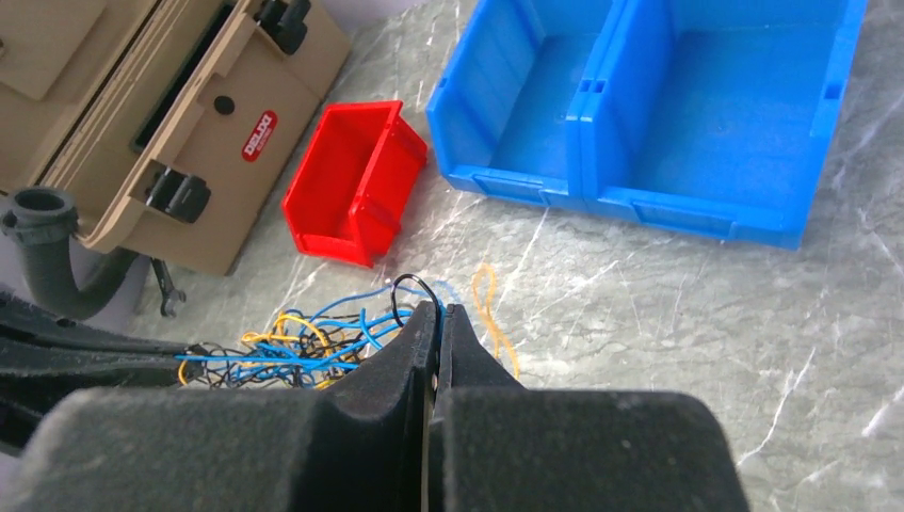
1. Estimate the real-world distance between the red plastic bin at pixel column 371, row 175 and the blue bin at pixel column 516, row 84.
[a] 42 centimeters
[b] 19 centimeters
[b] 19 centimeters
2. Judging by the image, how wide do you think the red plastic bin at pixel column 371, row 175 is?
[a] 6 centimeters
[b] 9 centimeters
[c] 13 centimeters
[c] 13 centimeters
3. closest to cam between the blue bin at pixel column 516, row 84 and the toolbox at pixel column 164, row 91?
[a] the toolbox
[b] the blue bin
[b] the blue bin
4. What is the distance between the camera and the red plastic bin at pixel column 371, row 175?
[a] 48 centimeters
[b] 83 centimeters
[a] 48 centimeters
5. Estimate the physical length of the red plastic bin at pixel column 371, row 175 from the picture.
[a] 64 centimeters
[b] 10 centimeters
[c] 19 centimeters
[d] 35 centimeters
[c] 19 centimeters
